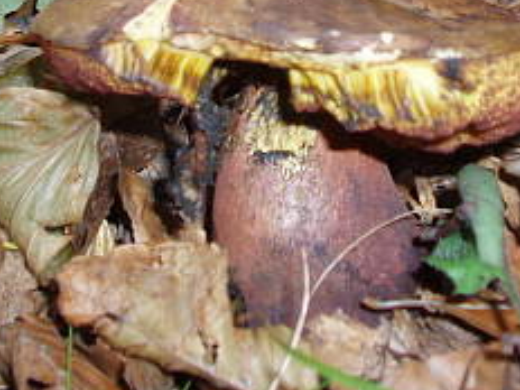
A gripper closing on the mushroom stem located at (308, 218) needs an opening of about 0.041 m.
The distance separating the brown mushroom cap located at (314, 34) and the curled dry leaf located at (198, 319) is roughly 0.068 m.
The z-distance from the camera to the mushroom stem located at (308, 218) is 0.231 m.
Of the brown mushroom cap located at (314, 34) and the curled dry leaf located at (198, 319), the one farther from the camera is the curled dry leaf.
